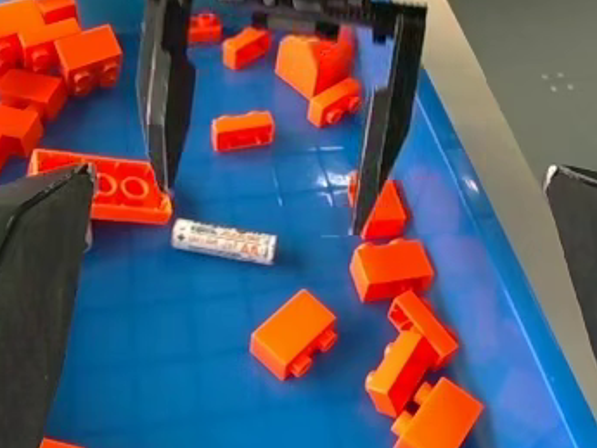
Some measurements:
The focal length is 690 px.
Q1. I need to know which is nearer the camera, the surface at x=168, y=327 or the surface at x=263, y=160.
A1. The surface at x=168, y=327.

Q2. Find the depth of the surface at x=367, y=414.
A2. 266 mm.

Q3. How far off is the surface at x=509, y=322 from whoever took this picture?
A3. 241 mm.

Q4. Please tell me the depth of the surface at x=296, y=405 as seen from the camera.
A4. 266 mm.

